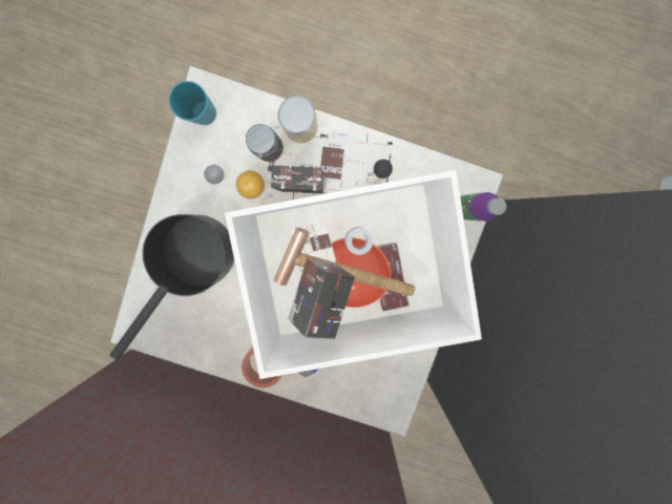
Estimate, in the real 3D scene, the distance from the can at pixel column 298, row 119 to the ball at pixel column 382, row 168. Answer in a sentence.
Answer:
The vector from the can at pixel column 298, row 119 to the ball at pixel column 382, row 168 has a length of 204 millimetres.
Give the 3D distance separating the point at column 377, row 335 and the jar at pixel column 264, row 143. Answer in a sentence.
Answer:
The jar at pixel column 264, row 143 lies at a distance from the point at column 377, row 335 of about 441 millimetres.
If you measured straight from the point at column 98, row 491 to the point at column 397, row 193 with a ruler, what would you get? Answer in a sentence.
Answer:
The actual distance between the point at column 98, row 491 and the point at column 397, row 193 is close to 770 millimetres.
